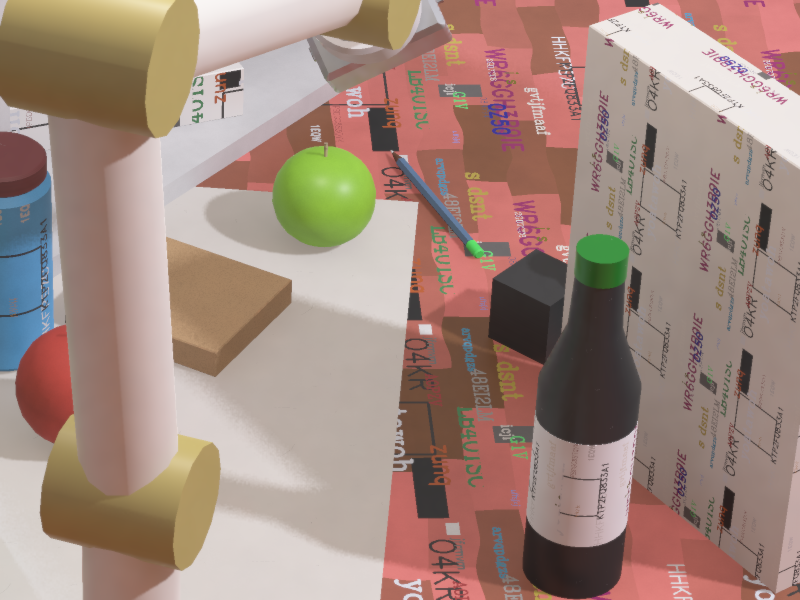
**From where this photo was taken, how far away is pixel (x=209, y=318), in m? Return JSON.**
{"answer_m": 2.14}

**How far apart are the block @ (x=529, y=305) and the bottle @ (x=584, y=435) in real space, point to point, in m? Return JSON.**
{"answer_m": 0.26}

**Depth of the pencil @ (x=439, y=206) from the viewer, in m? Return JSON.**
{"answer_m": 2.29}

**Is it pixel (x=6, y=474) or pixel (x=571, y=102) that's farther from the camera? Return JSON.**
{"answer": "pixel (x=571, y=102)"}

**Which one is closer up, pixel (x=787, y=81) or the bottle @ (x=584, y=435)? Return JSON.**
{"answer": "bottle @ (x=584, y=435)"}

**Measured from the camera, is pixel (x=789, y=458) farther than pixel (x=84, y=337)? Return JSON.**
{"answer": true}

